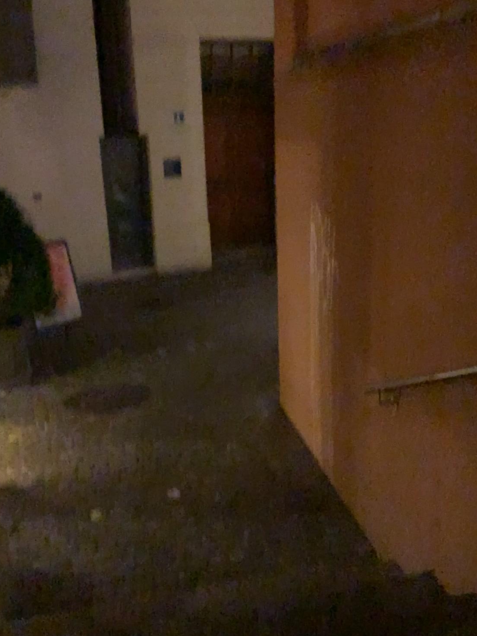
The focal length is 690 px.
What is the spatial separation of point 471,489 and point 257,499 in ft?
6.18

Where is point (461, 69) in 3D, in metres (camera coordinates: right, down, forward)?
(0.75, -0.83, 2.28)

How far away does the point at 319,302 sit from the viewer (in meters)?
3.91

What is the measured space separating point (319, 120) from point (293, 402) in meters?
1.96

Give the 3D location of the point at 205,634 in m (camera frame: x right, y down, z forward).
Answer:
(-0.12, 1.16, 2.57)

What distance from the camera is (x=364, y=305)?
10.8ft

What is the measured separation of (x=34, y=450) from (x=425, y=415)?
3.02 metres

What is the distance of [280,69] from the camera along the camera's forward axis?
14.2 feet

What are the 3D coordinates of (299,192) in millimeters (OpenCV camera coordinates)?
(374, -767, 4176)

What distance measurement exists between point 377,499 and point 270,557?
612 millimetres

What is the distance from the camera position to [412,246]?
2.74 metres

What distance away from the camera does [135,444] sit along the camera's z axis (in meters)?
4.90

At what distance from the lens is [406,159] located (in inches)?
107

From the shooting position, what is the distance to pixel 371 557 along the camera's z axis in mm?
3349

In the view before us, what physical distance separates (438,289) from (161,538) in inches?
82.8

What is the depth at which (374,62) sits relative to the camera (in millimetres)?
2977

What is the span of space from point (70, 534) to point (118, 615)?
1.08 m

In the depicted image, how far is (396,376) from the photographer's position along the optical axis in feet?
9.84
